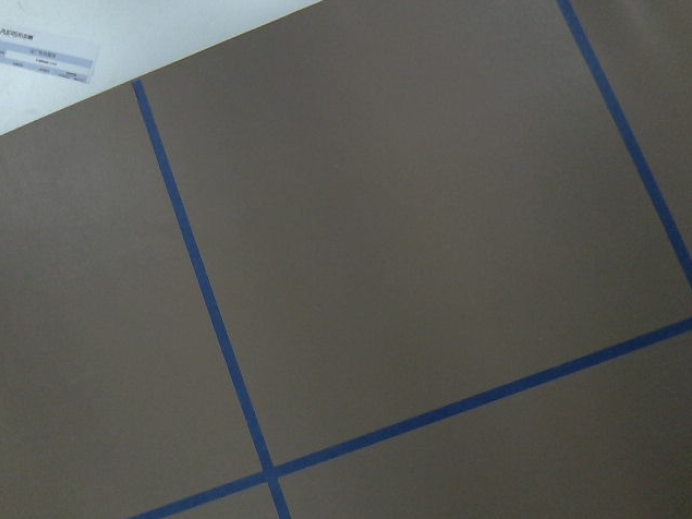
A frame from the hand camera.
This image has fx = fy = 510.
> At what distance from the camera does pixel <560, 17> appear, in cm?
46.0cm
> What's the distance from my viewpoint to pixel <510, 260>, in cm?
44.5cm
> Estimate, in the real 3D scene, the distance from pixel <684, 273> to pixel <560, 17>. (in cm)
25.1cm
